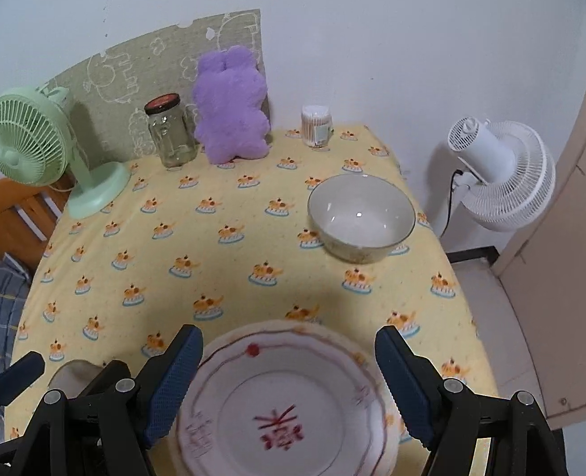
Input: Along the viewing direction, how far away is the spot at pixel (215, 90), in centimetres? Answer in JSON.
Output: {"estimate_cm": 42.2}
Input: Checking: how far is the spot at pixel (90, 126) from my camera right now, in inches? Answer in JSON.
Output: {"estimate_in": 18.6}
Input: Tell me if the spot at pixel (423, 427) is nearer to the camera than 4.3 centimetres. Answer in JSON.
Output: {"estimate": false}
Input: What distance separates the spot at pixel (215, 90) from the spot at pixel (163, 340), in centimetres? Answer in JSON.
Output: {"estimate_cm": 40.5}
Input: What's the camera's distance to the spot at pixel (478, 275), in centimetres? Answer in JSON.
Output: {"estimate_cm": 112.1}
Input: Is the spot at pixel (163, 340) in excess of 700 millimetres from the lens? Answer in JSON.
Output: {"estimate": false}
